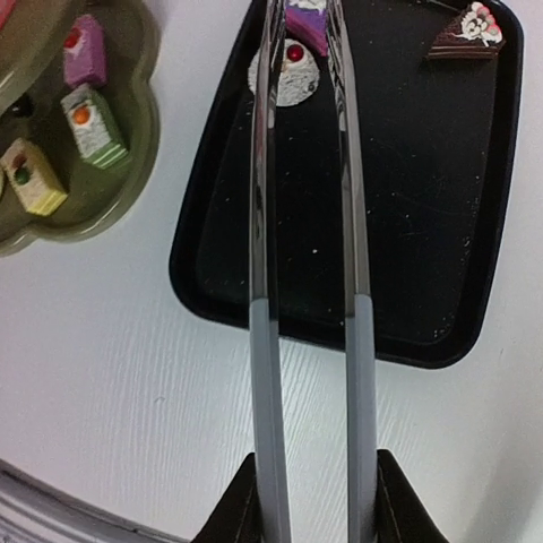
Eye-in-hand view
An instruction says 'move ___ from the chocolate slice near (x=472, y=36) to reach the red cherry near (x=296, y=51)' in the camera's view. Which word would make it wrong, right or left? right
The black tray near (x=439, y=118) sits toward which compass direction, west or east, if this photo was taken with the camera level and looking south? west
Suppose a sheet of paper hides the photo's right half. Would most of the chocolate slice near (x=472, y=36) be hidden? yes
